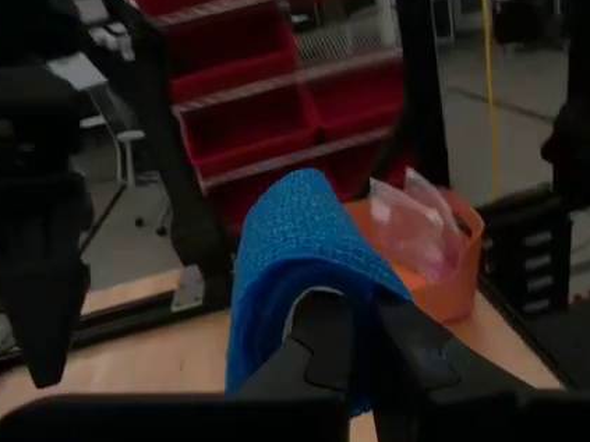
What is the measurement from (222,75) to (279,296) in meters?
1.84

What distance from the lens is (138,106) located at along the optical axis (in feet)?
1.88

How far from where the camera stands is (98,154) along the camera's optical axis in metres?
4.78

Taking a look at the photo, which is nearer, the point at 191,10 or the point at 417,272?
the point at 417,272

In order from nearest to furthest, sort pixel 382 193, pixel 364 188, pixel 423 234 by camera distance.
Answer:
pixel 423 234, pixel 382 193, pixel 364 188

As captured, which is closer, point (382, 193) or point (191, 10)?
point (382, 193)

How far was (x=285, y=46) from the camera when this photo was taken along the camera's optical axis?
6.162ft

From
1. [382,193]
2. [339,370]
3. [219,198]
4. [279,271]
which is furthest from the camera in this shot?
[219,198]

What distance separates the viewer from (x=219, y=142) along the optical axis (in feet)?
6.58

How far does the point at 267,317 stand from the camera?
9.6 centimetres

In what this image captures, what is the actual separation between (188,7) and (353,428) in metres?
1.71

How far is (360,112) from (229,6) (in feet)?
2.28

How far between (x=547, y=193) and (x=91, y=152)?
483.7cm

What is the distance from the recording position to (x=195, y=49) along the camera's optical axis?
186.7 cm

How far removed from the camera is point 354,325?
0.08 m

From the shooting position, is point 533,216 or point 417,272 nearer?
point 417,272

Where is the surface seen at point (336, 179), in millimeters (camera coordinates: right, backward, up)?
(194, -2072, 192)

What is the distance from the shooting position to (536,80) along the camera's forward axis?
4263 mm

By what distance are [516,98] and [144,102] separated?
4.08 m

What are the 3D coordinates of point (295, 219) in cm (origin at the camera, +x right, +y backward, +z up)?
(0.0, -11.5, 0.0)

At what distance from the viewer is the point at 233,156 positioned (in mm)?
1920

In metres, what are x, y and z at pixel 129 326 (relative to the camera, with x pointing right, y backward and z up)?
(-0.256, -0.709, -0.164)

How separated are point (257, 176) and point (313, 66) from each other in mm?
538
